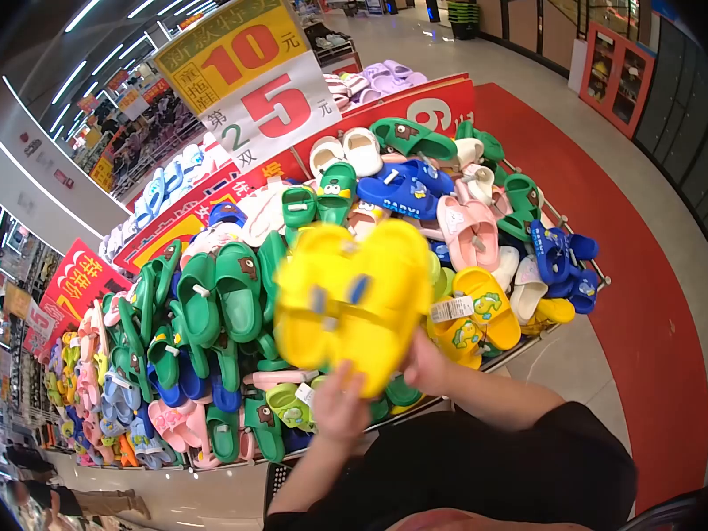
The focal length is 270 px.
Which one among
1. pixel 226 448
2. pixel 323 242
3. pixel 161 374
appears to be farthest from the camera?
pixel 226 448

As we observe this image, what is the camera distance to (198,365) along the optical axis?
0.53 metres

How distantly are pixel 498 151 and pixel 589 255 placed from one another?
1.541 feet

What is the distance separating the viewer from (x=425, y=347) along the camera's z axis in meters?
0.32

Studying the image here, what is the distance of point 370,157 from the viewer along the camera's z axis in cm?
66.8

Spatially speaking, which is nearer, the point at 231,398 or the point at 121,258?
the point at 231,398

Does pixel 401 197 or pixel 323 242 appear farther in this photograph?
pixel 401 197

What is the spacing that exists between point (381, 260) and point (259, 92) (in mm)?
507

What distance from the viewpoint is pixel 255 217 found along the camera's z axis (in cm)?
68.1

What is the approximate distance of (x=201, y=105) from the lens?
464mm

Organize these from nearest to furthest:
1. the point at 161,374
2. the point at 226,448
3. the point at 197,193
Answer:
the point at 161,374 < the point at 226,448 < the point at 197,193

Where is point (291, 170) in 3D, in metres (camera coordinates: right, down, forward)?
(-0.200, -0.305, 0.817)

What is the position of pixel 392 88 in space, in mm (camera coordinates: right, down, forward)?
(134, -623, 799)

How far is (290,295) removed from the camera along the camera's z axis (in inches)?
15.46

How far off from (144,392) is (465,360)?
0.90 m

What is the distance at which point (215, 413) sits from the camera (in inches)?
22.76

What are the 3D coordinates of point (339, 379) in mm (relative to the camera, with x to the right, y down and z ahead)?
(-18, 143, 319)

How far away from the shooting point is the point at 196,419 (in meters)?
0.56

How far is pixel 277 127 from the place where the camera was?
1.939ft

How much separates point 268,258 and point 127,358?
59.7 centimetres

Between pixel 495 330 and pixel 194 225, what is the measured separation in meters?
0.92

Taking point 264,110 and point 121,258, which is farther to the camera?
point 121,258

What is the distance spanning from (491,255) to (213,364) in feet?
2.45
